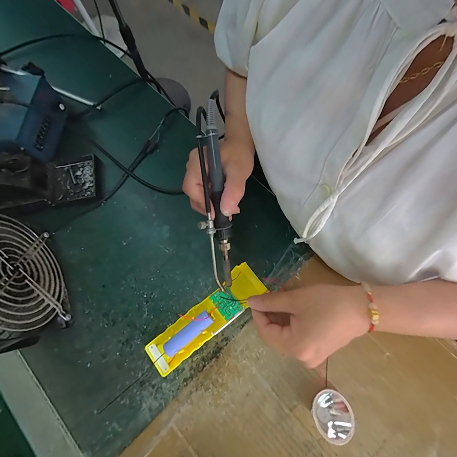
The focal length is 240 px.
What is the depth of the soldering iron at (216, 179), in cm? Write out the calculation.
Edges: (213, 91), (224, 292)
Real size across the line of sight ≈ 21.3 cm
Size in the image = √((224 - 213)² + (292 - 91)²) = 201 px
Depth = focal length · real size / size in the image = 240 · 21.3 / 201 = 25.4 cm
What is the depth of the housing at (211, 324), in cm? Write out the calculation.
Edges: (152, 362), (256, 275)
Real size across the line of sight ≈ 16.3 cm
Size in the image = √((256 - 152)² + (362 - 275)²) = 136 px
Depth = focal length · real size / size in the image = 240 · 16.3 / 136 = 28.8 cm
